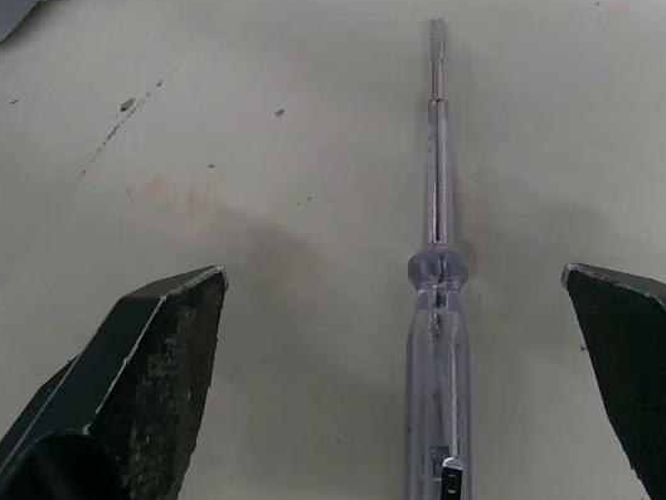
Estimate depth: pixel (479, 73).
A: 0.267 m B: 0.064 m C: 0.130 m
C
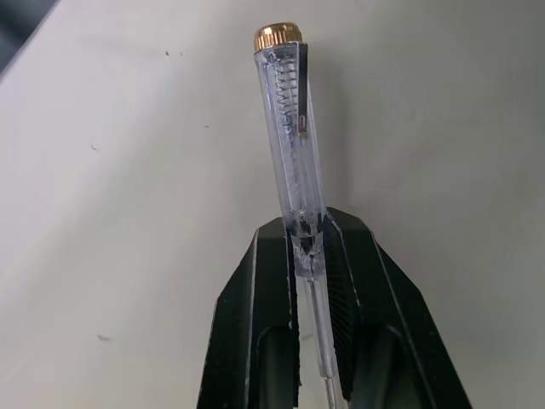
Estimate depth: pixel (382, 54).
A: 0.194 m B: 0.091 m
B
